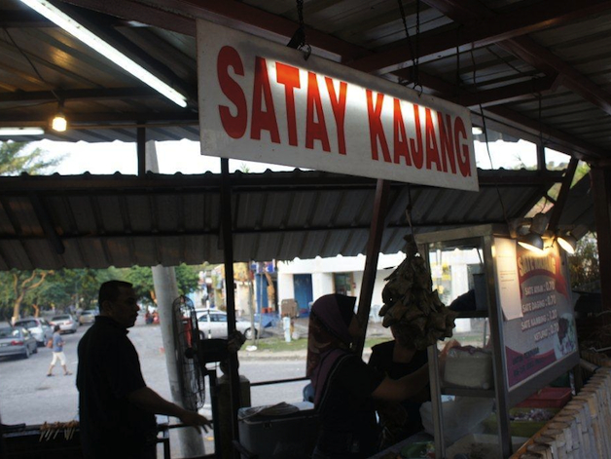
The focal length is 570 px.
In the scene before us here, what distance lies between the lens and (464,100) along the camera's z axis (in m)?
4.99

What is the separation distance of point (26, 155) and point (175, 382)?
2888 cm

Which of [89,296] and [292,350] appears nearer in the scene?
[292,350]

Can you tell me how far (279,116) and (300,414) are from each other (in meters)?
3.34

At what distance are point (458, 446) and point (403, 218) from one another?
456 cm

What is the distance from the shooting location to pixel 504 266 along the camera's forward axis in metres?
3.31

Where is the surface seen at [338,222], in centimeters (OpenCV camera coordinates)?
(41, -9, 732)

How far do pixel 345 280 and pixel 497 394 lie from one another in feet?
101

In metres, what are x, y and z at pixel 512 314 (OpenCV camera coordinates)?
(1.18, 0.49, 3.31)

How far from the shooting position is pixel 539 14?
3.31 meters

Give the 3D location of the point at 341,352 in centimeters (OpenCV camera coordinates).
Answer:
(22, 73, 342)

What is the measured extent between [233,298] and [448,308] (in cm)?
316

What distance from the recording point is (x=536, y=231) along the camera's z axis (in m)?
3.73

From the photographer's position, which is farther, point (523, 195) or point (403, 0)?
point (523, 195)

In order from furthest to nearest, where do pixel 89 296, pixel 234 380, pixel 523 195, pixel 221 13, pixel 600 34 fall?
pixel 89 296, pixel 523 195, pixel 234 380, pixel 600 34, pixel 221 13

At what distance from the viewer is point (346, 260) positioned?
31.1 m

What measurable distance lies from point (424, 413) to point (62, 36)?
3971mm

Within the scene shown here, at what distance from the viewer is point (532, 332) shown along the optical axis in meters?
3.63

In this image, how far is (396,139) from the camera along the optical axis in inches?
116

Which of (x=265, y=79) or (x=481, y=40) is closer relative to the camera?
(x=265, y=79)

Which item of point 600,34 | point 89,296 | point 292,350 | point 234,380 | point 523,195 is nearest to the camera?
point 600,34

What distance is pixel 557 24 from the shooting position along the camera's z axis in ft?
11.1

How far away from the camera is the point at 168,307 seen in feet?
30.7
